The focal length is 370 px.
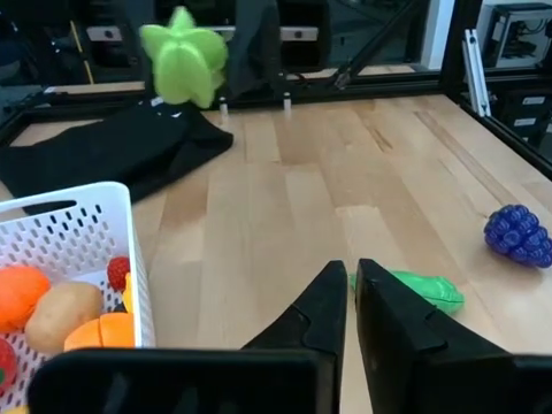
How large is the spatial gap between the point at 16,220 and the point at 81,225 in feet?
0.144

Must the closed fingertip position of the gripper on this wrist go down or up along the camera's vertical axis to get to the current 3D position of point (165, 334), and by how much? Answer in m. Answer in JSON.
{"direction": "down", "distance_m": 0.079}

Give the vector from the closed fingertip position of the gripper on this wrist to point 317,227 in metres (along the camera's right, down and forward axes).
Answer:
(0.023, 0.001, 0.282)

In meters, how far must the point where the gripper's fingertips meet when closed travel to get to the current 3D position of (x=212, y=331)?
0.216

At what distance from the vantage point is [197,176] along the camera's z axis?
0.484m

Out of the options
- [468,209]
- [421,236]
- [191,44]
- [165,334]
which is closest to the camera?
[191,44]

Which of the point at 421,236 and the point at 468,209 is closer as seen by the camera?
the point at 421,236

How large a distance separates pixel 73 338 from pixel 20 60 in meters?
3.140

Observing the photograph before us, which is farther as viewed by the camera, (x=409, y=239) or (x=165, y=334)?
(x=409, y=239)

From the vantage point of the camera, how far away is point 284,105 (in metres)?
0.644

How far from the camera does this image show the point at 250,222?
404 mm

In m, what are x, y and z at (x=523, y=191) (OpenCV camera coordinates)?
(0.298, -0.019, 0.418)

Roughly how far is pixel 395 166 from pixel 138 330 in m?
0.381

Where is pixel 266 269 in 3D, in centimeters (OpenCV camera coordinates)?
(-0.8, 5.8, 34.7)

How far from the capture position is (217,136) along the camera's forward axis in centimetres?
53.6

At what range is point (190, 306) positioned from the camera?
0.318 meters

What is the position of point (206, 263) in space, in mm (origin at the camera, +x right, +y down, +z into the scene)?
(-64, 54, 358)

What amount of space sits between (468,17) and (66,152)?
649mm

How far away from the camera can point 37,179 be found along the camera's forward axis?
47.0 cm

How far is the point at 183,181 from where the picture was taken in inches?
18.82

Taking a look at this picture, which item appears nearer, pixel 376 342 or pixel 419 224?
pixel 376 342

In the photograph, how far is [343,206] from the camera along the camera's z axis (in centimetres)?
41.7

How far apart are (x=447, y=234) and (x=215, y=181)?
0.917ft

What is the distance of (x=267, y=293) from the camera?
1.057ft

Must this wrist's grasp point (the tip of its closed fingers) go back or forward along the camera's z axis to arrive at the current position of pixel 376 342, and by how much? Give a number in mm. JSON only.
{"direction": "back", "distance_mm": 34}

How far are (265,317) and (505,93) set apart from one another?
2.169ft

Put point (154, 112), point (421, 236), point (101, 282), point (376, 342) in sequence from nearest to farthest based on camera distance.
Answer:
point (376, 342) → point (101, 282) → point (421, 236) → point (154, 112)
